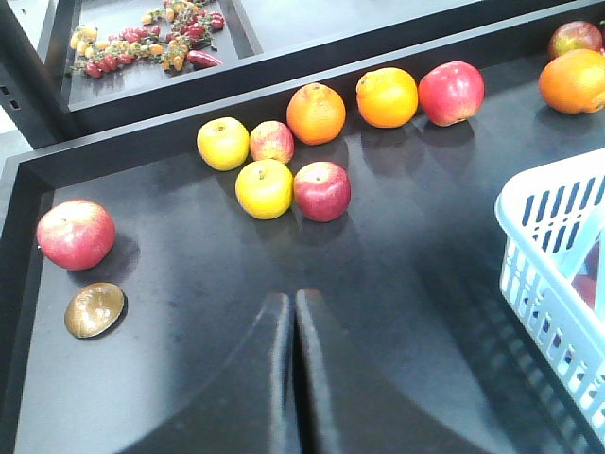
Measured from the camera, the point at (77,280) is 64.3cm away.
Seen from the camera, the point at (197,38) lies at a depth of 104.9cm.
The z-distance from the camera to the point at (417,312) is 53.6cm.
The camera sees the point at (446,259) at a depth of 57.9cm.
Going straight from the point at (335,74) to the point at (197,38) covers 42.6cm.
